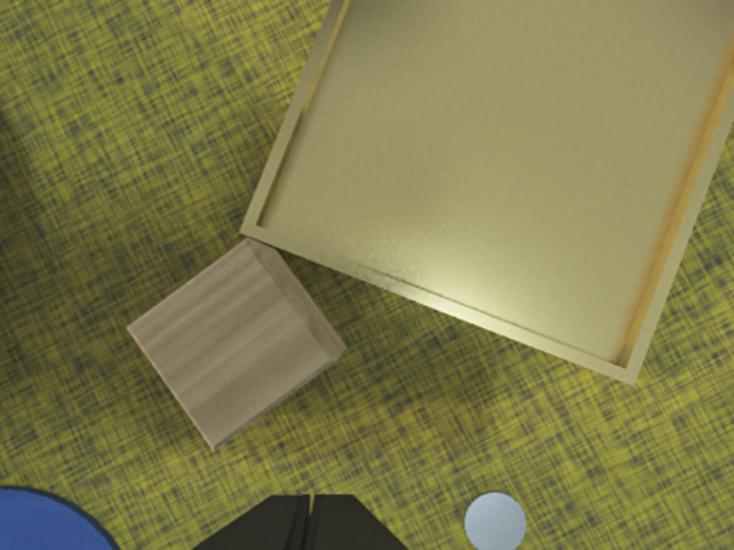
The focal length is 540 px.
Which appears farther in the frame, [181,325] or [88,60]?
[88,60]

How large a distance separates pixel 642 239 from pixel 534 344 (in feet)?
0.18

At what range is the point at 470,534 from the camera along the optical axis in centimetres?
19.5

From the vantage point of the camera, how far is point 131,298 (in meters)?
0.20

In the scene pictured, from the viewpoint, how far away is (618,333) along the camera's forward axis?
0.20m

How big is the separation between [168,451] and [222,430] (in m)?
0.06

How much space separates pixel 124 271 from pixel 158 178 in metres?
0.04

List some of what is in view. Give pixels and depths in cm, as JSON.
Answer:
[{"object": "block", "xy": [237, 340], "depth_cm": 15.8}, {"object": "tray", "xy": [508, 161], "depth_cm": 19.9}, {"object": "coin", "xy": [495, 522], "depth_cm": 19.5}]

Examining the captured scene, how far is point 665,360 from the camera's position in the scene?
0.20 meters

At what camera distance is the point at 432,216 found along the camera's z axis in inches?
7.84

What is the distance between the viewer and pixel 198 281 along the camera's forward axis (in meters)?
0.16

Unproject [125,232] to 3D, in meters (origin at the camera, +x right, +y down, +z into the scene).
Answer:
(-0.092, -0.016, 0.206)

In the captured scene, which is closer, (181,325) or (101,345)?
(181,325)

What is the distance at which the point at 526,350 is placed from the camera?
199mm

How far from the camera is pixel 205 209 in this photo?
0.673 feet

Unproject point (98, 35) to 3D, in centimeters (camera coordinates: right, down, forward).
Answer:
(-10.4, -9.3, 20.9)

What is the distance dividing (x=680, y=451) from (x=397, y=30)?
0.611 ft
